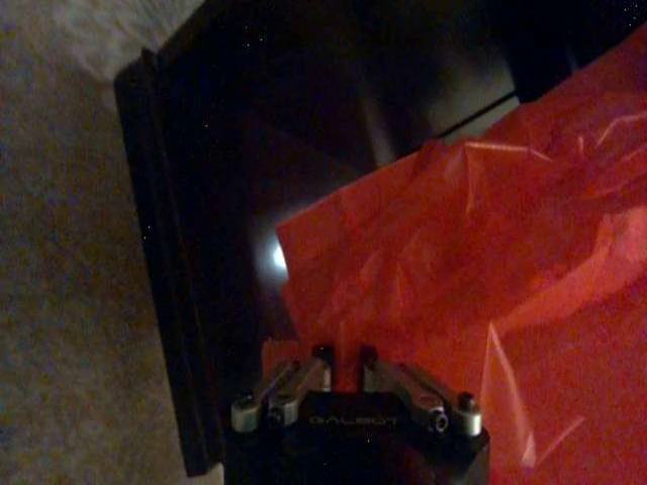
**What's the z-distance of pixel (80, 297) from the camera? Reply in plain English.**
It's roughly 37.2 cm from the lens.

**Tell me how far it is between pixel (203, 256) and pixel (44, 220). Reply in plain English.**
approx 17.3 cm

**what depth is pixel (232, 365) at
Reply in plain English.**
Roughly 45.5 cm.

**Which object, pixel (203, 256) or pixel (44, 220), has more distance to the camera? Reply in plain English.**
Pixel (203, 256), by depth.

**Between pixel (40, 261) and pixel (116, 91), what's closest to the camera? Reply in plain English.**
Pixel (40, 261) is closer.

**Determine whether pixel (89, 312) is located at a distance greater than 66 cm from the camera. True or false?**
false

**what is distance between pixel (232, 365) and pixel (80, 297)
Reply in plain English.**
Looks like 18.9 cm.

